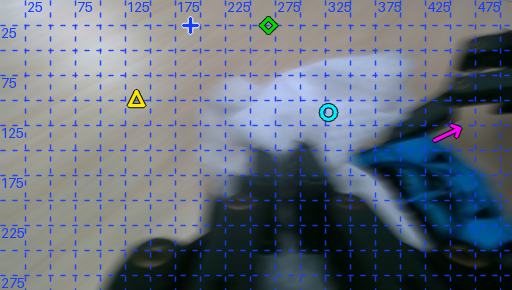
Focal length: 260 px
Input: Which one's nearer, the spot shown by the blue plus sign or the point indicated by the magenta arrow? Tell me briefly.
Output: The point indicated by the magenta arrow.
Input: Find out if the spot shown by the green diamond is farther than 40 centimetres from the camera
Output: no
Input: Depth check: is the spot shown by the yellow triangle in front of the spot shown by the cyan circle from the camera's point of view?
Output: no
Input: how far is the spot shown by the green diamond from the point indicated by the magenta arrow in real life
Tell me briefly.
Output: Roughly 16.3 centimetres.
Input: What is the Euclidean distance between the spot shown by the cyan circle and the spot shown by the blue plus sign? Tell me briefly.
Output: Looks like 16.3 centimetres.
